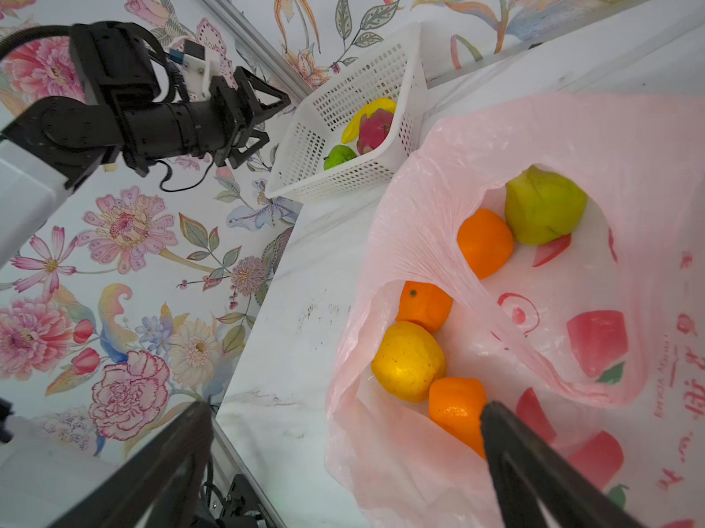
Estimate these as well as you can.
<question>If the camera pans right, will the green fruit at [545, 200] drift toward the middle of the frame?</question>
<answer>Yes</answer>
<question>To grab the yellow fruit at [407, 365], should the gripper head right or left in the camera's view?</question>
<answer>Right</answer>
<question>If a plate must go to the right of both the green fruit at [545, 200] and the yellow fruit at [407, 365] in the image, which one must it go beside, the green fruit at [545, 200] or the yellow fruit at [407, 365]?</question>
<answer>The green fruit</answer>
